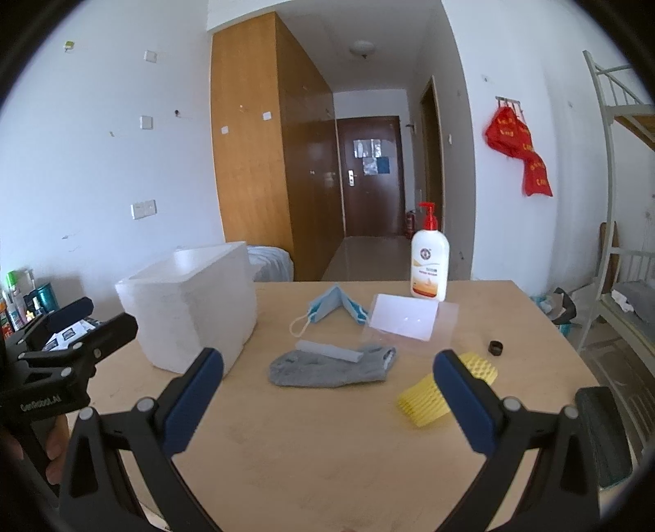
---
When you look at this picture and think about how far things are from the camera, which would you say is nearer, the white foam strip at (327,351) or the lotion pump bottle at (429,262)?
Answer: The white foam strip
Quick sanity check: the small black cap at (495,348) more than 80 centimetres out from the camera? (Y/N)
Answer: N
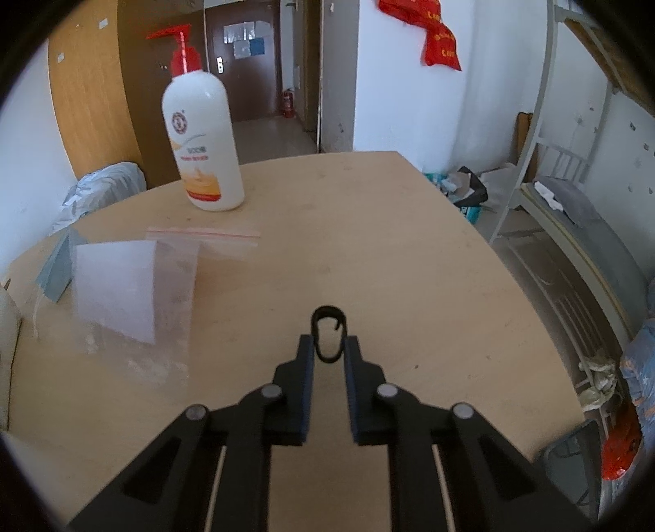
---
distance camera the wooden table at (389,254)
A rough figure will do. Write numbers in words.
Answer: Twenty centimetres
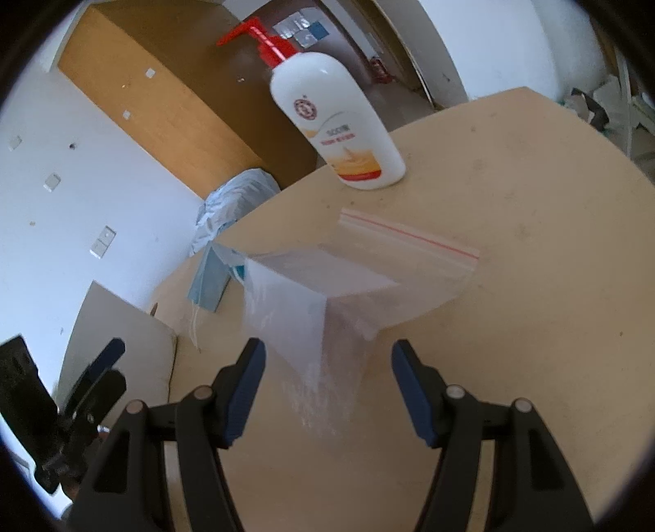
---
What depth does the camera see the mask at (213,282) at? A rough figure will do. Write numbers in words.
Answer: Twenty-eight centimetres
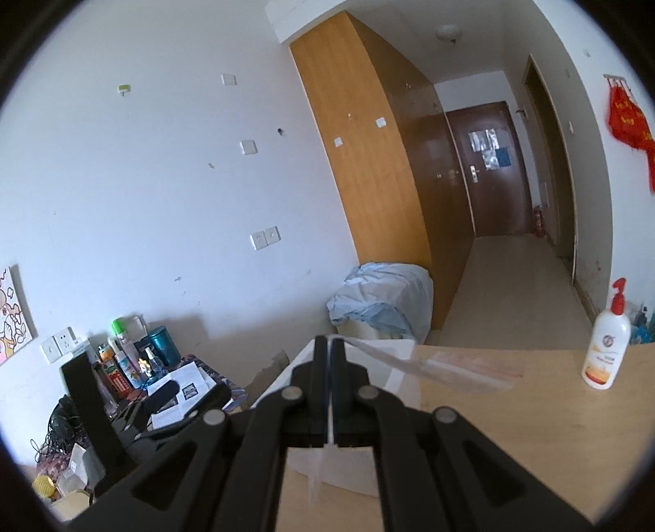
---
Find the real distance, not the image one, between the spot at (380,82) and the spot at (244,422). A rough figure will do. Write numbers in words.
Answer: One hundred seventy-eight centimetres
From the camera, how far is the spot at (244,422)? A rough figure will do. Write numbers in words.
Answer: Seven centimetres
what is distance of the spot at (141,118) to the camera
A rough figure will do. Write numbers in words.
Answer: Seventy-three centimetres
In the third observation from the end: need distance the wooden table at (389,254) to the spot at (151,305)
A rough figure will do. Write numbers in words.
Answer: Eighteen centimetres
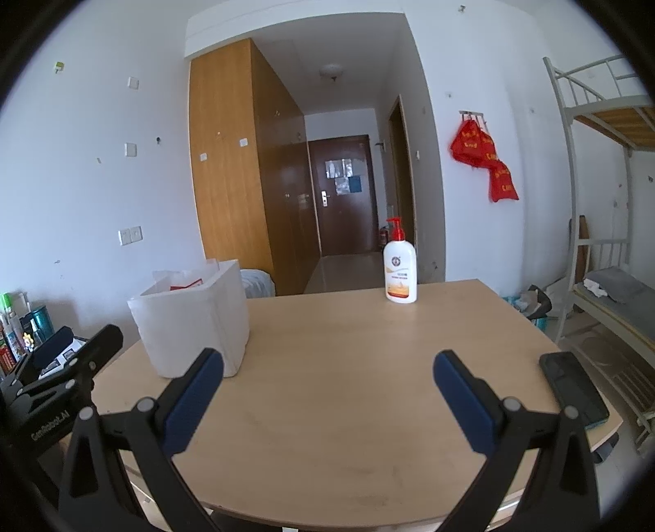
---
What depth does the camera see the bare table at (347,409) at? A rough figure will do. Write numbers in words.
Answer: Twenty-nine centimetres
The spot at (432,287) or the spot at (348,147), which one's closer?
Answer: The spot at (432,287)
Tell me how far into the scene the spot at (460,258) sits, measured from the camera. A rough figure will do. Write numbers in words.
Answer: One hundred sixty-one centimetres
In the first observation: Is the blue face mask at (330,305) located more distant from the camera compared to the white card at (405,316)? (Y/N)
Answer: Y
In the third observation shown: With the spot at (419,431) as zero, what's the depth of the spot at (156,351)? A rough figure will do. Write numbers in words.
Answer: Twenty-one centimetres
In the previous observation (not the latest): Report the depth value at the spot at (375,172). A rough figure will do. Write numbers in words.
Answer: One hundred fifty-five centimetres
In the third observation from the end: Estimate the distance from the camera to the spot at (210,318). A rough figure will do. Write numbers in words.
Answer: Twenty-nine centimetres
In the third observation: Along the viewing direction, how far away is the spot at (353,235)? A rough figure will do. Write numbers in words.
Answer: Twenty-two centimetres
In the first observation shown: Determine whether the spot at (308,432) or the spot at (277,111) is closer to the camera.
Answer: The spot at (308,432)
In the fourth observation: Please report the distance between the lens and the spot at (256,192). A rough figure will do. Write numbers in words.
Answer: One hundred twenty-six centimetres
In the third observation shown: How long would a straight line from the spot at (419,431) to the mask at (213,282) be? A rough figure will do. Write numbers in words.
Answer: Twenty-seven centimetres
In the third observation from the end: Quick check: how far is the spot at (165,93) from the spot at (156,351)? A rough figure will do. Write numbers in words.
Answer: One hundred fifty-six centimetres
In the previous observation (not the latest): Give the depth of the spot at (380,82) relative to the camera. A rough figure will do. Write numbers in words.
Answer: One hundred twenty-two centimetres
